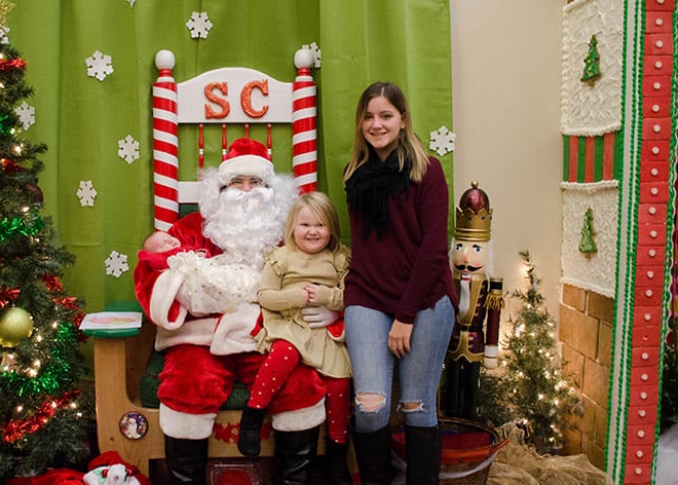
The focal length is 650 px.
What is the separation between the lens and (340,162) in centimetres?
313

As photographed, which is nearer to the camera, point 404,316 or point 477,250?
point 404,316

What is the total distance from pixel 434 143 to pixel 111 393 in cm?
183

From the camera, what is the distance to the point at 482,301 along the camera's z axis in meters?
2.93

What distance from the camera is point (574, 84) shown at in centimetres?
321

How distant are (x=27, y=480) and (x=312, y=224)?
1.54 metres

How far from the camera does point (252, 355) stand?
261cm

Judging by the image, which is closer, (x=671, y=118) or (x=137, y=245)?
(x=671, y=118)

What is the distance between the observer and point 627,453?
8.83 ft

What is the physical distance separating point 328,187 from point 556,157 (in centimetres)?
122

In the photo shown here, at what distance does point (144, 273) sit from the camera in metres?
2.71

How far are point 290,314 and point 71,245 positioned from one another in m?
1.37

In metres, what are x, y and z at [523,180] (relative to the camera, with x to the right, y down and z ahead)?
(0.97, -0.33, 3.42)

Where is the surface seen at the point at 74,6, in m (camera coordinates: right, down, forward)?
(-1.31, -1.16, 3.19)

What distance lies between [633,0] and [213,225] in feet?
6.52

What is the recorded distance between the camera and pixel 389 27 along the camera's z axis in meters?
3.10

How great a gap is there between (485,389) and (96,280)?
2.03 metres

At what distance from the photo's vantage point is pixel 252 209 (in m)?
2.94

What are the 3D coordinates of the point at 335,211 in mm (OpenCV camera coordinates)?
(-15, -133, 2763)

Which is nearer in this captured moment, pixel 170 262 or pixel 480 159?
pixel 170 262

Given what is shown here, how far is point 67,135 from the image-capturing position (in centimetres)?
330
